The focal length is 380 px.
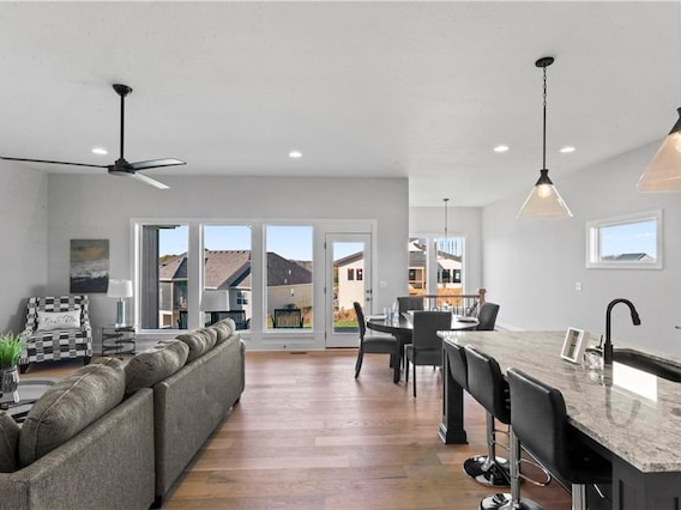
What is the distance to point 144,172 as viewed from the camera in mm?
5951

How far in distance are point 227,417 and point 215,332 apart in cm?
83

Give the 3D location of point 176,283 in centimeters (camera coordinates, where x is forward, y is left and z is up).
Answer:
(637, 270, -47)

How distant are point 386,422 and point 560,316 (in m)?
4.36

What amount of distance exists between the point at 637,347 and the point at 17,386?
13.4 feet

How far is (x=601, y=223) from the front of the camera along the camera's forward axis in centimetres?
525

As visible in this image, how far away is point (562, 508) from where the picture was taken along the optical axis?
214cm

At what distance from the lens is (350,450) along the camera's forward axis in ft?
9.32

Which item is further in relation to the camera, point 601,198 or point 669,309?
point 601,198

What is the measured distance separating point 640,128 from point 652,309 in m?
2.09

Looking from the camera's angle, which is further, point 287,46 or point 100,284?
point 100,284

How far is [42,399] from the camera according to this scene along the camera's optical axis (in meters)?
1.59

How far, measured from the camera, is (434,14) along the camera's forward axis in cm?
213

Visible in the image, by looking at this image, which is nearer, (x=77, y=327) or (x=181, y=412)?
(x=181, y=412)

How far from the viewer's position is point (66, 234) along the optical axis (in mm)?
6166

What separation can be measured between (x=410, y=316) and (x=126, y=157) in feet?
14.1

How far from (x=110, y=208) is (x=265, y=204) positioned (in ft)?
8.09

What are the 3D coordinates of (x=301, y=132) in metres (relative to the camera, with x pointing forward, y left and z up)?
(4.12, 0.42, 1.33)

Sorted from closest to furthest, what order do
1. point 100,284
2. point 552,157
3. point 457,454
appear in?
point 457,454 → point 552,157 → point 100,284

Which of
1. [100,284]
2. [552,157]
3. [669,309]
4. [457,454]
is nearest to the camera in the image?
[457,454]

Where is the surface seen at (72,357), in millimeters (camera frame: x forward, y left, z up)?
(5298, 3658, -1402)

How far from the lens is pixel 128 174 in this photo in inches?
137

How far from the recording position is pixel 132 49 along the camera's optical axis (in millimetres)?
2553
